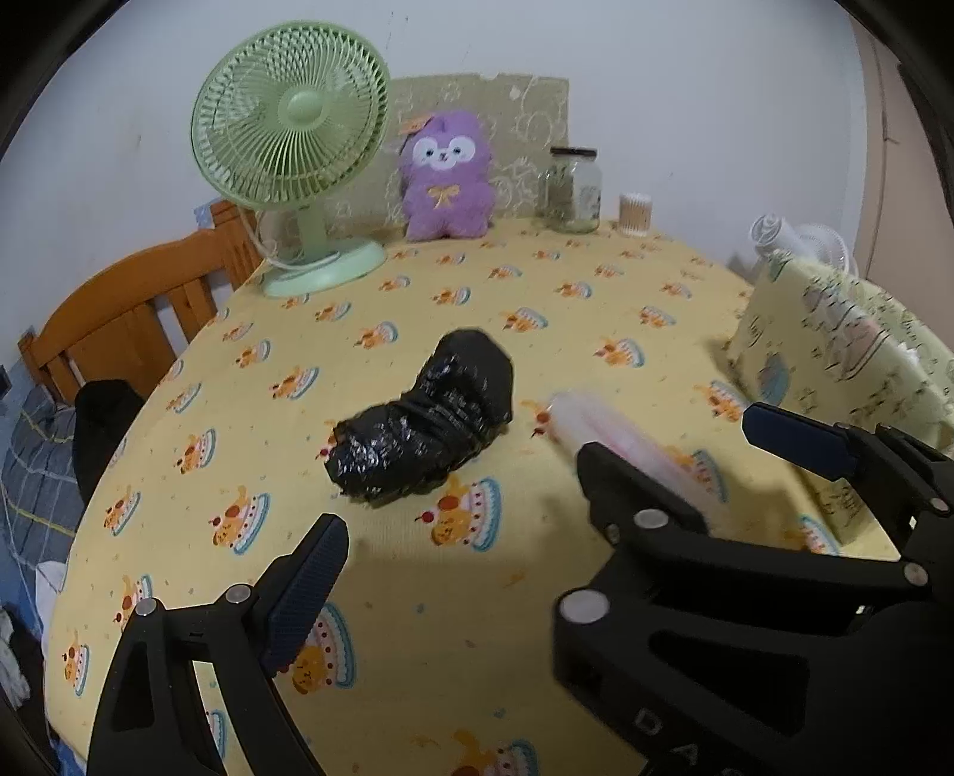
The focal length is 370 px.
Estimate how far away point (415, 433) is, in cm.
15.9
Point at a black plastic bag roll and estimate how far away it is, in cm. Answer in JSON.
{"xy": [402, 446], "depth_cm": 15.3}
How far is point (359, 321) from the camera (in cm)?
30.3
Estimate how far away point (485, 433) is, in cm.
17.3
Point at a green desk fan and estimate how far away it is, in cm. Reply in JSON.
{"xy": [263, 152], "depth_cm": 22.5}
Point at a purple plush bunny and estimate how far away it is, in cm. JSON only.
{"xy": [445, 160], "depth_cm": 42.3}
